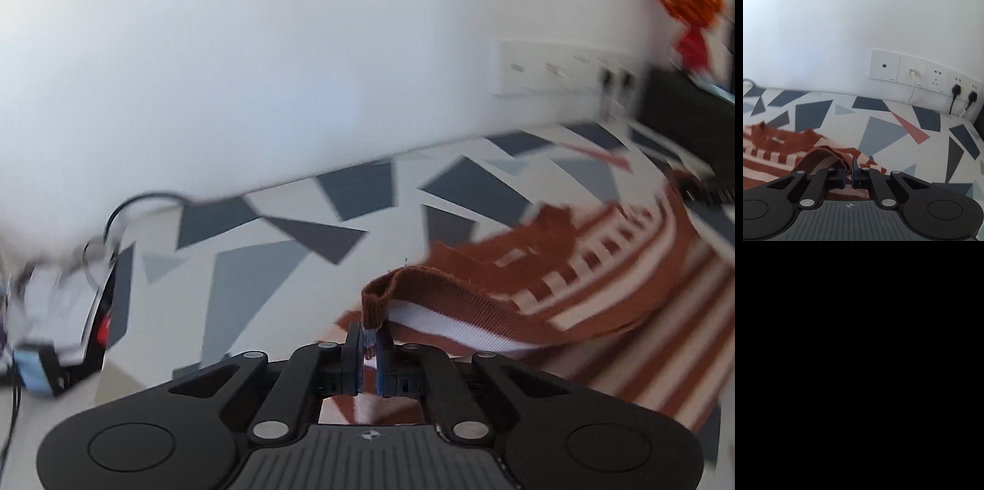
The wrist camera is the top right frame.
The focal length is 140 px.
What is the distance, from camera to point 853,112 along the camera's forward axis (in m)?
0.363

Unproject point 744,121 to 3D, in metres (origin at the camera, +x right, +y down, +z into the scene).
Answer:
(-0.332, -0.004, 0.282)

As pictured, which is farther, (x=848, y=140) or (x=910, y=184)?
(x=848, y=140)

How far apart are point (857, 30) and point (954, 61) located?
31.8 centimetres

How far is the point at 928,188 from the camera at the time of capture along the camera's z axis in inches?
2.61

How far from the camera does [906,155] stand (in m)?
0.264

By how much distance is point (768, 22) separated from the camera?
309mm

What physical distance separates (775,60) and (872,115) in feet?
1.303

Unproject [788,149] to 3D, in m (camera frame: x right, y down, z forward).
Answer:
(-0.141, 0.053, 0.228)

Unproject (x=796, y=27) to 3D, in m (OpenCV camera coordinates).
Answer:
(-0.202, -0.306, 0.332)

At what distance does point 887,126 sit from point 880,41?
0.244m

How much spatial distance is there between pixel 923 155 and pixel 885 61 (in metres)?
0.277

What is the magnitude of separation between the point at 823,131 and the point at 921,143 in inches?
8.78

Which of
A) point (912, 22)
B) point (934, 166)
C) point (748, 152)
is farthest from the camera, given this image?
point (912, 22)

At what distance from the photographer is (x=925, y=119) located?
1.245ft

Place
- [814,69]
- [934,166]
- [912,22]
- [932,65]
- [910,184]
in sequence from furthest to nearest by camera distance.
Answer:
[814,69] → [932,65] → [912,22] → [934,166] → [910,184]

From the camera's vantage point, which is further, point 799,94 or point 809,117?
point 799,94

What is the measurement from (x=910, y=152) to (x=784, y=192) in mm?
257

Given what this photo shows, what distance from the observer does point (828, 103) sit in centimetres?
38.7

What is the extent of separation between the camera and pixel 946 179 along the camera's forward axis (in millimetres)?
220

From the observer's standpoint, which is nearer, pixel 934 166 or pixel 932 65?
pixel 934 166

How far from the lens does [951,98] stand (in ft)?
1.355

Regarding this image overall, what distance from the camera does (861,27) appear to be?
0.332m
